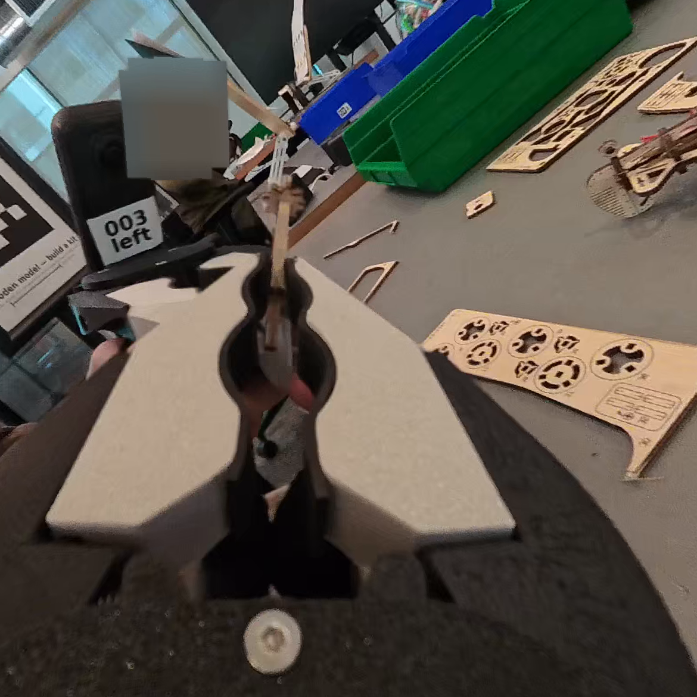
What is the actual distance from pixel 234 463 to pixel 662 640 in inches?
2.16

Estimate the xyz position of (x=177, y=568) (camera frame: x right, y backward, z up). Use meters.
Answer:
(-0.025, -0.068, -0.031)

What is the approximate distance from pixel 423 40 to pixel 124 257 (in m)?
0.782

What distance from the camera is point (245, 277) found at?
4.57 inches

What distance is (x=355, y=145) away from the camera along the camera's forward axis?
2.257ft

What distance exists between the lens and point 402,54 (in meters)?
0.841

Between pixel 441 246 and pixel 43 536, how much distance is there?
430mm

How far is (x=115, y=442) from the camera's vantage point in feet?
0.240

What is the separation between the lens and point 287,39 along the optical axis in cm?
343.9

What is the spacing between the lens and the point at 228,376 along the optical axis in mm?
89

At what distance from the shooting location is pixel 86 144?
21.3 cm

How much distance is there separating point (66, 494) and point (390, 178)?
590 millimetres

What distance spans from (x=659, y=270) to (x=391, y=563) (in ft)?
0.883

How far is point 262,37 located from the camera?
11.133 feet

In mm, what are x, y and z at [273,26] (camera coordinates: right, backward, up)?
(-588, -3384, 2441)

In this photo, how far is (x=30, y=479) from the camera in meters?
0.066

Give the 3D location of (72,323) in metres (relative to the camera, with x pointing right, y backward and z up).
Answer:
(-0.406, -0.644, 0.038)
